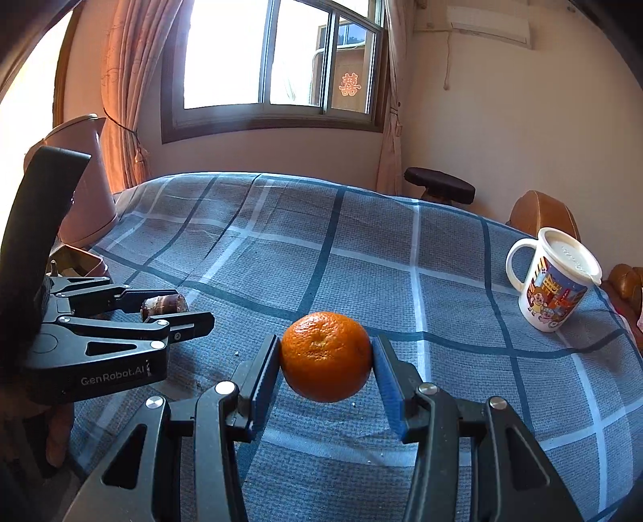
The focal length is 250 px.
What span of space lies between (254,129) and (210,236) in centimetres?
117.7

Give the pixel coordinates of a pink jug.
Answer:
[84, 181]

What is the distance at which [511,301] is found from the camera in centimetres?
24.4

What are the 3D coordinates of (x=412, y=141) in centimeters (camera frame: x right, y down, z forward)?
(87.0, -132.4, 205.7)

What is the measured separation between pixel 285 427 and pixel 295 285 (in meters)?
0.139

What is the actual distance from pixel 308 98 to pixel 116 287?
5.823ft

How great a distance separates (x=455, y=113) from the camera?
1649 millimetres

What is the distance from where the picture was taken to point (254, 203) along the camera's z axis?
320 mm

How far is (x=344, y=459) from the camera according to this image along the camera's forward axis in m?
0.115

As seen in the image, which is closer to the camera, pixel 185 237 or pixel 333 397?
pixel 333 397

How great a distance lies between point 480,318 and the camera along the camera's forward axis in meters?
0.219

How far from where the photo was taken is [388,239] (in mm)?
291

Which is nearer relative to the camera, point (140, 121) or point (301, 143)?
point (140, 121)

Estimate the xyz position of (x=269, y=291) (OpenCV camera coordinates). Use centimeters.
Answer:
(-5.2, 1.4, 23.0)

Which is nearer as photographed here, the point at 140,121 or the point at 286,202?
the point at 286,202

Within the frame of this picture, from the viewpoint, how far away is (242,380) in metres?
0.082

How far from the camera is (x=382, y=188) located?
222.0 cm

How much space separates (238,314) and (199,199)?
0.232 m
